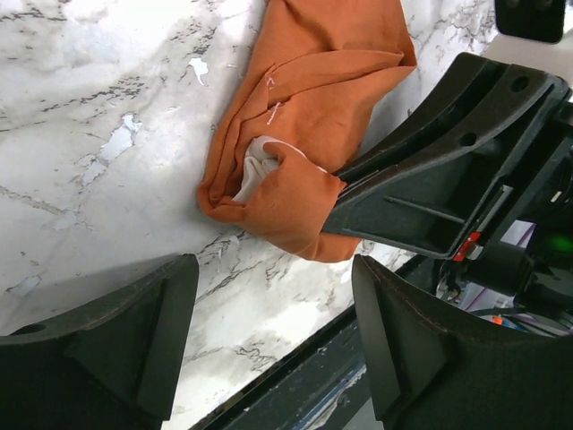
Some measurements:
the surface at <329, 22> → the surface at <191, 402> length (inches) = 7.7
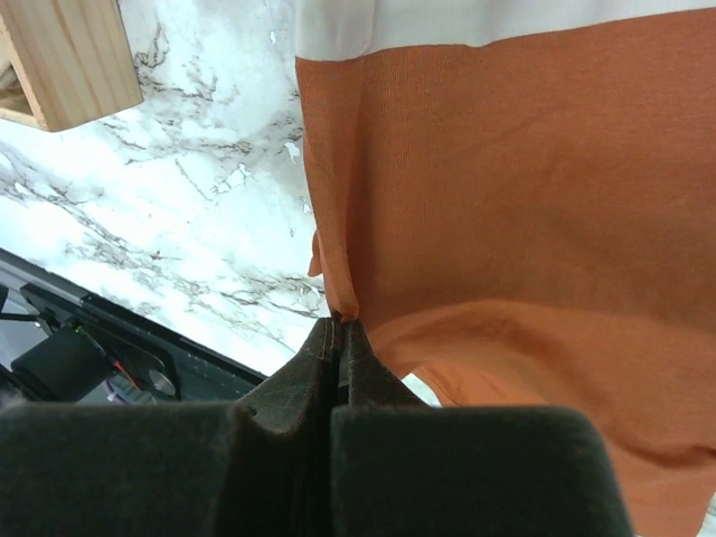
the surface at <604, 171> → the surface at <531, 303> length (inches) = 2.3
